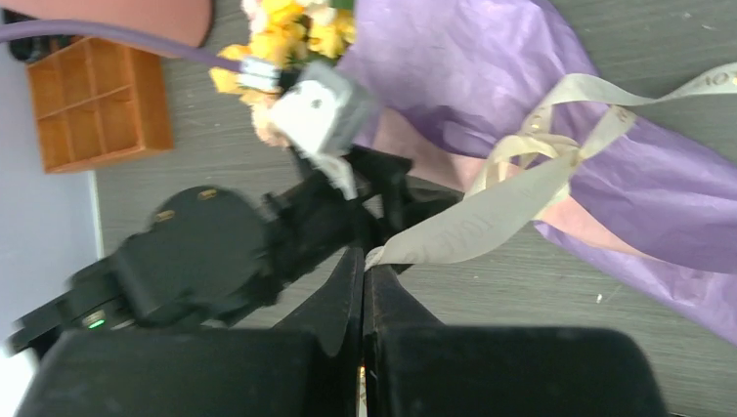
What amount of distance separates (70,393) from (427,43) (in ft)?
1.17

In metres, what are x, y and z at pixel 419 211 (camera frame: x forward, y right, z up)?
(0.311, 0.038, -0.002)

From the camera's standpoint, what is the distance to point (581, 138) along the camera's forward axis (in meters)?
0.33

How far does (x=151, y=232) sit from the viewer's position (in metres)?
0.19

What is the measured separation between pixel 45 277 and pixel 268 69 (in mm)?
717

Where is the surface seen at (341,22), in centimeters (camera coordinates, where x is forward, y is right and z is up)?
(39.8, -2.5, 17.6)

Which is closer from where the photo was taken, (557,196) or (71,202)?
(557,196)

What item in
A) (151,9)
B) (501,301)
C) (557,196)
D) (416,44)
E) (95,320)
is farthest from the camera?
(151,9)

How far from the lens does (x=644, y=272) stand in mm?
322

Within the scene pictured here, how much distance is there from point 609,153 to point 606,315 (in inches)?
5.74

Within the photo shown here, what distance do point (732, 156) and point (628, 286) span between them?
12.6cm

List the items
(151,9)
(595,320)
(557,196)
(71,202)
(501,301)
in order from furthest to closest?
(71,202) > (151,9) > (501,301) > (595,320) > (557,196)

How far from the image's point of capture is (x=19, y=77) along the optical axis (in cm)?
67.8

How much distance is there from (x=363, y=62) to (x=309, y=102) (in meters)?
0.16

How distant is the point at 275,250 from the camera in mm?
263

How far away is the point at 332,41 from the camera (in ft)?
1.31

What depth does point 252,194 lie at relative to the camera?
54.8cm

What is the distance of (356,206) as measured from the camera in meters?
0.27

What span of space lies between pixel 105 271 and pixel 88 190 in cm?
60.1

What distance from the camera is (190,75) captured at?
0.58 metres

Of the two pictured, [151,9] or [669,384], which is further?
[151,9]

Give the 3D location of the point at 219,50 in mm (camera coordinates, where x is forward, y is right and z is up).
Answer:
(545, -193, 205)

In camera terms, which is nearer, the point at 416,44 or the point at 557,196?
the point at 557,196
